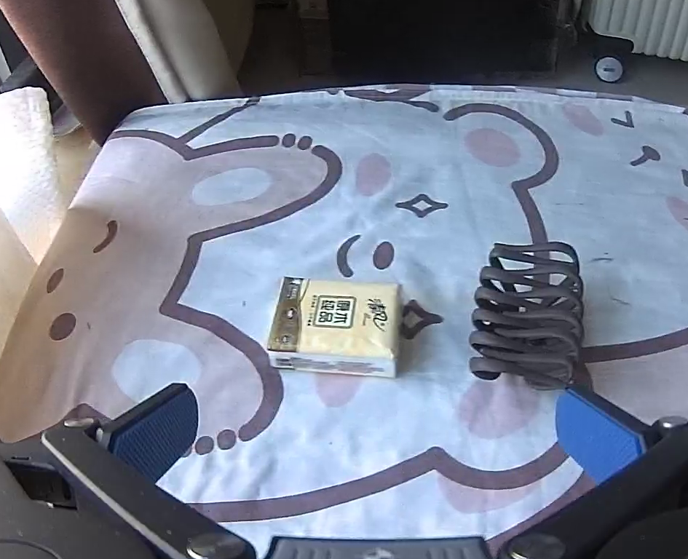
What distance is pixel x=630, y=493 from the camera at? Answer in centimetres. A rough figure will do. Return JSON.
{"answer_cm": 7}
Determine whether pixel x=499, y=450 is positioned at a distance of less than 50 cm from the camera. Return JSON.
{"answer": true}
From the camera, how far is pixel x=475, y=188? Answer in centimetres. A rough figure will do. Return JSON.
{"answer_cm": 41}
